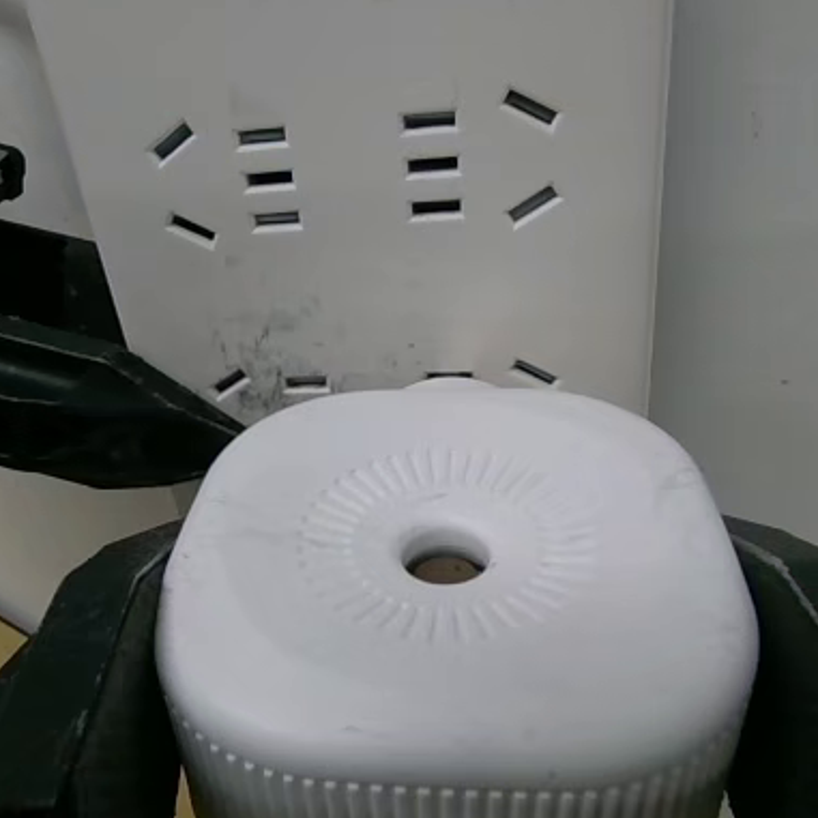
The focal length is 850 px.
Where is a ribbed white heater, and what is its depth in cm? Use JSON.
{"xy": [464, 776], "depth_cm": 6.3}
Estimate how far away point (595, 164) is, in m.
0.117
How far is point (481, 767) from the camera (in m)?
0.063
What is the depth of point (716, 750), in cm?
6.8
